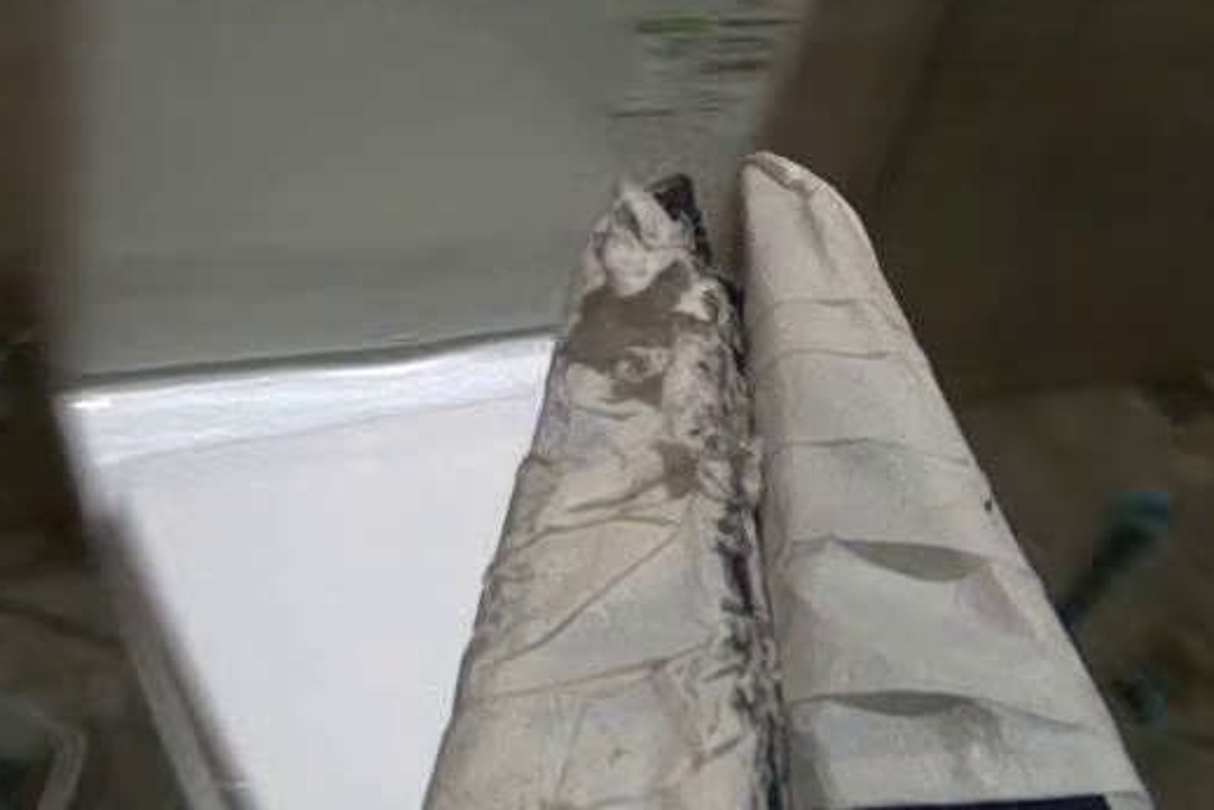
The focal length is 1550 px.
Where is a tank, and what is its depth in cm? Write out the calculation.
Position in the image: (396, 36)
Edge pixels: (52, 65), (806, 17)
Size in the image = √((806 - 52)² + (65 - 17)²) = 756 px
Physical size ≈ 41.3 cm
Depth = focal length · physical size / size in the image = 1550 · 41.3 / 756 = 84.7 cm
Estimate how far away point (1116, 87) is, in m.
1.09
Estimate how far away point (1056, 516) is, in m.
1.17
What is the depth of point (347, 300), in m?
0.91
